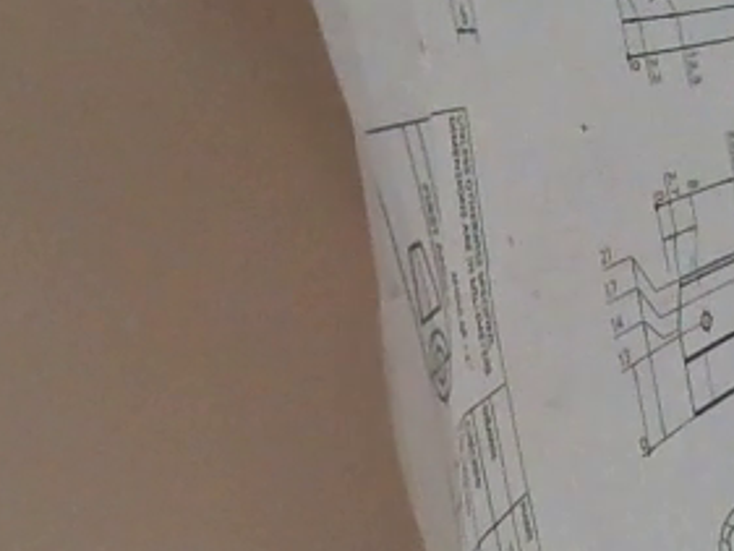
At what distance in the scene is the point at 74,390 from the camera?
16.0cm

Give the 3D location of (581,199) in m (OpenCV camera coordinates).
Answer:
(0.033, -0.012, 0.158)

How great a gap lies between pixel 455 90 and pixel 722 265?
58 millimetres

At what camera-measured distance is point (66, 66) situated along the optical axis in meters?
0.16

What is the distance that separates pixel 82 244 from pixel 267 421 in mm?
40

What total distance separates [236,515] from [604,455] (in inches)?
2.38

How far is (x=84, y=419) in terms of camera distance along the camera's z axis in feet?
0.53

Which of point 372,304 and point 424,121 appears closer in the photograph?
point 424,121

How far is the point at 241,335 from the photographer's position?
6.49 inches

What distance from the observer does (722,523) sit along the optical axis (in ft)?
0.55

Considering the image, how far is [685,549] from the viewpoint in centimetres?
16.4

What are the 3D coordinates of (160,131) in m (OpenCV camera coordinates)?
(-0.031, -0.021, 0.160)

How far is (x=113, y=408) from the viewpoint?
0.16 meters

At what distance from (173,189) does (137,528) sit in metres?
0.05

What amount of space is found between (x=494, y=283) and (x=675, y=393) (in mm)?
41

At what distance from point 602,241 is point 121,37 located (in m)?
0.08

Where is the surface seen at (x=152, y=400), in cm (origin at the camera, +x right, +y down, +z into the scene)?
(-3.3, 2.0, 16.2)

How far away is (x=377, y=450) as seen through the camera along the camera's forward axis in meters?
0.17

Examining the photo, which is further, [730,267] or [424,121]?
[730,267]

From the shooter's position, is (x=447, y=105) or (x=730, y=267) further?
(x=730, y=267)

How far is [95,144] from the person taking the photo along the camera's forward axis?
6.23 inches
